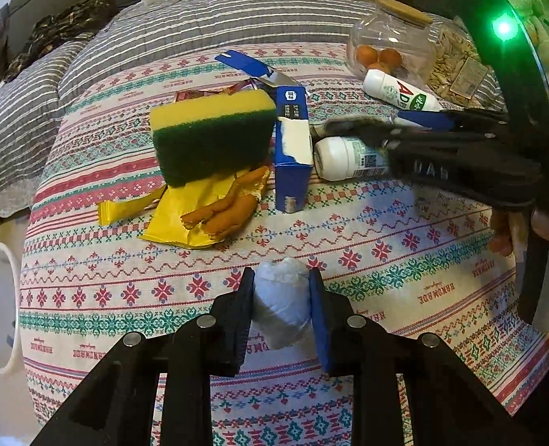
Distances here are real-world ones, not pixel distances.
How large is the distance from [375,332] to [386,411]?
32 mm

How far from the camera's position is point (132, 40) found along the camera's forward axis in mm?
279

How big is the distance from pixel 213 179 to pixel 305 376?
6.36 inches

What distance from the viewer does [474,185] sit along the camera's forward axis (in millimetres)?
81

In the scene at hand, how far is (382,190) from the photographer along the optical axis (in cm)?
20.5

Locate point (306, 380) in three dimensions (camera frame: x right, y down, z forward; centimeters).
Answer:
(2.1, 10.6, 13.9)

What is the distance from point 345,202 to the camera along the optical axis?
0.201 meters

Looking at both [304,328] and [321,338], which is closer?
[321,338]

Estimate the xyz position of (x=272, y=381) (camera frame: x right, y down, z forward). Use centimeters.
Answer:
(-0.2, 10.5, 13.9)

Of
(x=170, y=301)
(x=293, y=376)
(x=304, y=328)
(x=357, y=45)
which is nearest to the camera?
(x=304, y=328)

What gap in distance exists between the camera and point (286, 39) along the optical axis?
32.6 cm

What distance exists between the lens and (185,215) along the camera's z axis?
0.502 feet

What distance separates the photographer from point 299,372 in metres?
0.142

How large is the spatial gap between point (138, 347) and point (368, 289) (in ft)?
0.509

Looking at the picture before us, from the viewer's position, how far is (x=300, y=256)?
0.180 m

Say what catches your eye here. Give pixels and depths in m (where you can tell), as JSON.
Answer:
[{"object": "patterned tablecloth", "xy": [403, 242], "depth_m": 0.184}, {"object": "crumpled white tissue ball", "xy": [280, 305], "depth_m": 0.102}, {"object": "yellow-green sponge", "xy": [211, 134], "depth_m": 0.150}, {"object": "yellow wrapper", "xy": [175, 213]}, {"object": "blue box", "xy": [293, 150], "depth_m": 0.151}]

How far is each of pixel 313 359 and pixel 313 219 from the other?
10.7cm

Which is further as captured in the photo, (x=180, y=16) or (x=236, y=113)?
(x=180, y=16)
